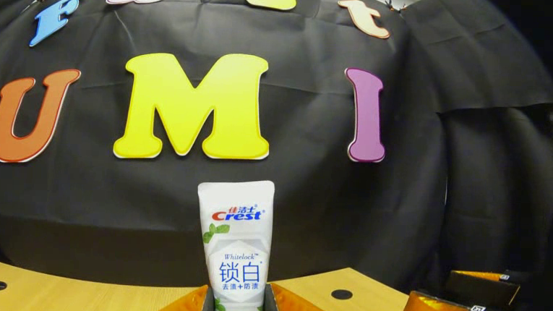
Q1. The spot at x=152, y=198 is it farther from camera than the toothpaste seen at x=236, y=264?
A1. yep

Q2. what's the real distance the spot at x=110, y=81 to the toothpaste seen at x=236, y=264
(in cm)
A2. approximately 55.3 centimetres

Q3. Now find how far the spot at x=320, y=239 is from the spot at x=61, y=132. (in cm)
A3. approximately 69.8 centimetres

Q4. What's the depth to the spot at x=61, y=132? (in cm)
A4. approximately 34.8 centimetres

